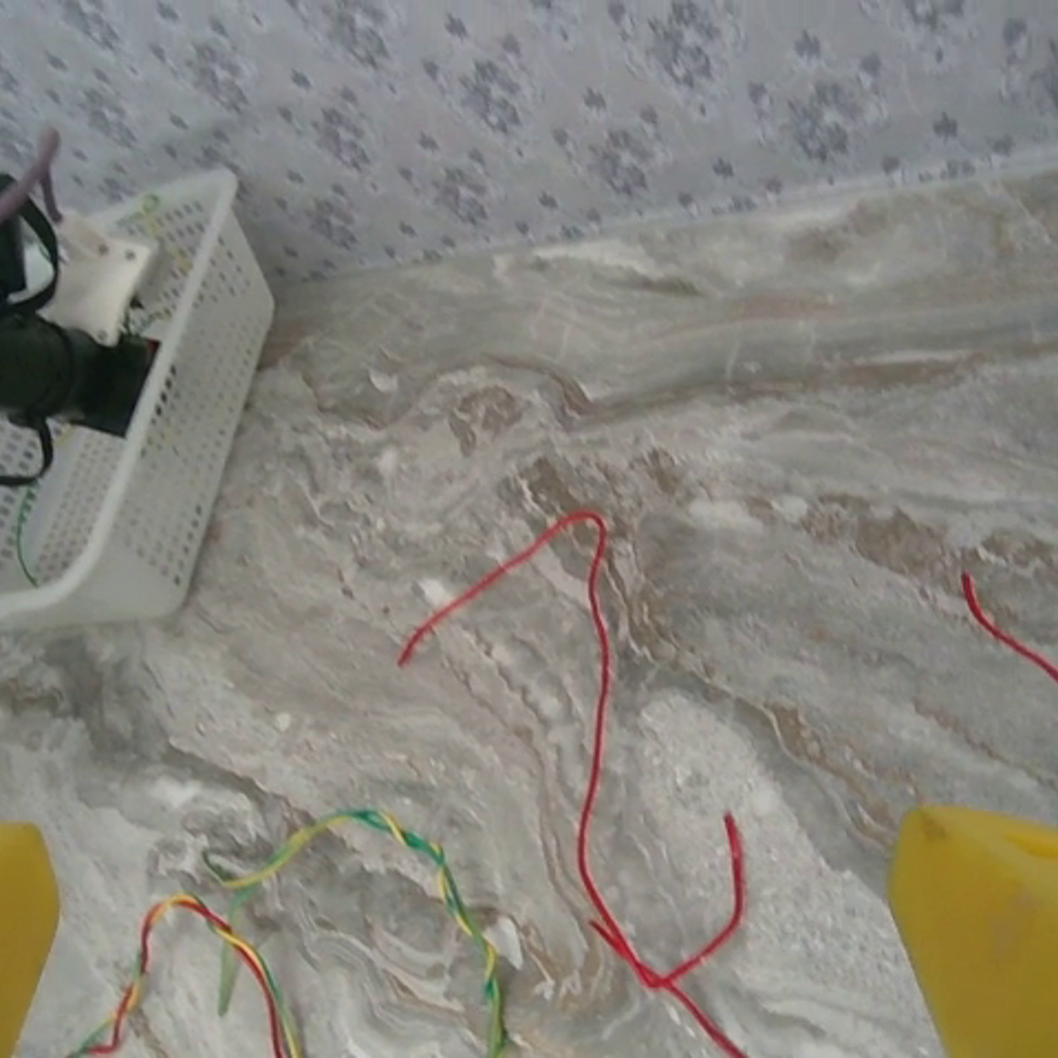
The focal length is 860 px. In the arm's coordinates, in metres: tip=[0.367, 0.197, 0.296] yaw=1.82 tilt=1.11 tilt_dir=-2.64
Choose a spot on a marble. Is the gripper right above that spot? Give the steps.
Marble: pixel (827, 406)
Spot straight below the gripper: (846, 1033)
Gap right in the image: about 0.060 m (measured in the arm's xy plane; from this camera angle, the point appears left of the landing spot)
Gap up in the image: about 0.260 m
Image right, in the arm's axes = (cos(yaw), sin(yaw)) = (cos(1.82), sin(1.82)) = (-0.247, 0.969)
Image up, in the arm's axes = (-sin(yaw), cos(yaw)) = (-0.969, -0.247)
Move = gap right * image right + gap up * image up = 0.060 * (-0.247, 0.969) + 0.260 * (-0.969, -0.247) = (-0.267, -0.006) m
Goal = tip + move = (0.367, 0.197) + (-0.267, -0.006) = (0.100, 0.191) m
Distance to move = sqrt((-0.267)^2 + (-0.006)^2) = 0.267 m
Lined up (within 0.02 m)? 0.267 >= 0.02, so no
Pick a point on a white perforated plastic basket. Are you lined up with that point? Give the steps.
White perforated plastic basket: pixel (117, 516)
Spot straight below the gripper: (846, 1033)
Gap right in the image: about -0.310 m
Gap up in the image: about 0.265 m
Image right, in the arm's axes = (cos(yaw), sin(yaw)) = (cos(1.82), sin(1.82)) = (-0.247, 0.969)
Image up, in the arm's axes = (-sin(yaw), cos(yaw)) = (-0.969, -0.247)
Move = gap right * image right + gap up * image up = -0.310 * (-0.247, 0.969) + 0.265 * (-0.969, -0.247) = (-0.180, -0.366) m
Goal = tip + move = (0.367, 0.197) + (-0.180, -0.366) = (0.187, -0.169) m
Distance to move = sqrt((-0.180)^2 + (-0.366)^2) = 0.408 m
Lined up (within 0.02 m)? 0.408 >= 0.02, so no
